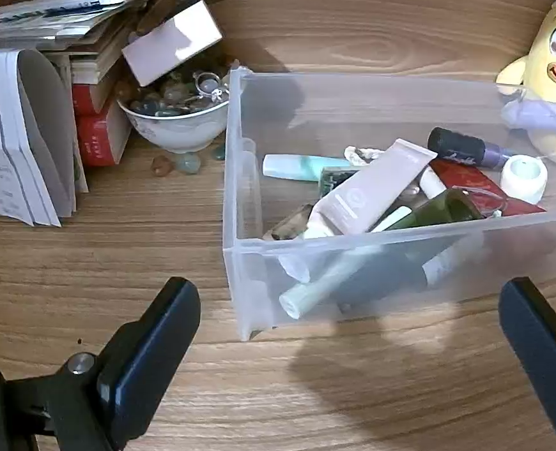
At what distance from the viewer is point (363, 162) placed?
281 millimetres

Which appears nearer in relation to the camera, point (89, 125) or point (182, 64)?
point (89, 125)

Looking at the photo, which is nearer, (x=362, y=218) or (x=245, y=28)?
(x=362, y=218)

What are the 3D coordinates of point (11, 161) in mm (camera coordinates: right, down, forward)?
(-180, -34, 215)

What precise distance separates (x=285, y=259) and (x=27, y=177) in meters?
0.19

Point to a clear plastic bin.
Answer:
(363,78)

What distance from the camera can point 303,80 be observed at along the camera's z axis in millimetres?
267

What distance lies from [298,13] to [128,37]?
154mm

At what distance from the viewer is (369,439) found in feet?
0.55

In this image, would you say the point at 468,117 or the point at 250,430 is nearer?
the point at 250,430

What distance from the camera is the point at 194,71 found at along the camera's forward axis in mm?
294

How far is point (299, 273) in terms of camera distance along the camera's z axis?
17.0 centimetres

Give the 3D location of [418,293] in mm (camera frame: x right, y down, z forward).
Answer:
(76, 39, 204)

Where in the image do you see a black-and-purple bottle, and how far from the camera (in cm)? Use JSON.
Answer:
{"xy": [463, 146], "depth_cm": 28.8}

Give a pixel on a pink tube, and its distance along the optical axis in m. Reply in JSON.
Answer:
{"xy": [370, 189], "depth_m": 0.242}

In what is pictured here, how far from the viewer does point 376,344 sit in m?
0.21

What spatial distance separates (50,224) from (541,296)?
0.956ft

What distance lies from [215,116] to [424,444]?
0.25 meters

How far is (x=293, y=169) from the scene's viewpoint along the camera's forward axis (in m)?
0.28

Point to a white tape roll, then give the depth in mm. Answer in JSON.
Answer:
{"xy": [523, 177], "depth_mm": 276}

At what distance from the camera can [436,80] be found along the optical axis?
0.899ft
